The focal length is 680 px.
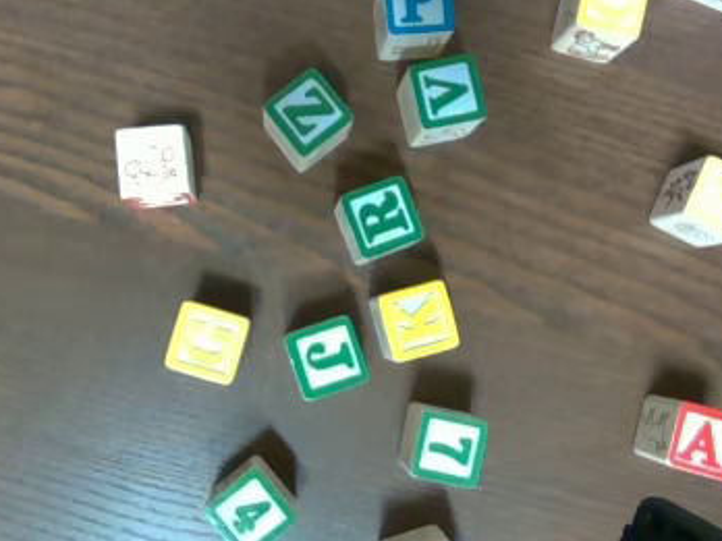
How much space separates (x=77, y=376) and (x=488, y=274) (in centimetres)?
20.1

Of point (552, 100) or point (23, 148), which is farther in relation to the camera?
point (552, 100)

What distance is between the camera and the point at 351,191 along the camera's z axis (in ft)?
1.067

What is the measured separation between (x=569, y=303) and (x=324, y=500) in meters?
0.151

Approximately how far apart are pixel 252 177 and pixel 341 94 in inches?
2.33

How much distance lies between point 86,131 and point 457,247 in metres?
0.186

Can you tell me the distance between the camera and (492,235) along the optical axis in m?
0.334

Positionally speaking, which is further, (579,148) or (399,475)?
(579,148)

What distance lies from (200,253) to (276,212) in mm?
41

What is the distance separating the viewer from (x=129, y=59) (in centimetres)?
31.8

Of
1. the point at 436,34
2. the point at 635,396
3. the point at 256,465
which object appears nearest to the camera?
the point at 256,465

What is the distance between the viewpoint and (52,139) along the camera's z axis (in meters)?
0.310

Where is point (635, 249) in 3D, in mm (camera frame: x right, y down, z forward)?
(132, -10, 342)

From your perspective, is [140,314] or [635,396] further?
[635,396]

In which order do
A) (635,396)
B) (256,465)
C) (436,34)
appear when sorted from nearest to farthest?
1. (256,465)
2. (436,34)
3. (635,396)

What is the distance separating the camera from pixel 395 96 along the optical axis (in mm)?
333

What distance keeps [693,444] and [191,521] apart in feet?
0.749

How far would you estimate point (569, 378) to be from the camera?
1.094 ft

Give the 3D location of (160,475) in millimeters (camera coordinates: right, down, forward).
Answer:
(-94, 96, 304)

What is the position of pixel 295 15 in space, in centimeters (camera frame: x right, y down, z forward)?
(-3.3, -12.3, 33.0)

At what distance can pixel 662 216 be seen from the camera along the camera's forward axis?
0.333 meters

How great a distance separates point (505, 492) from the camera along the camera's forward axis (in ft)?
1.066

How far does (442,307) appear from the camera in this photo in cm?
29.7
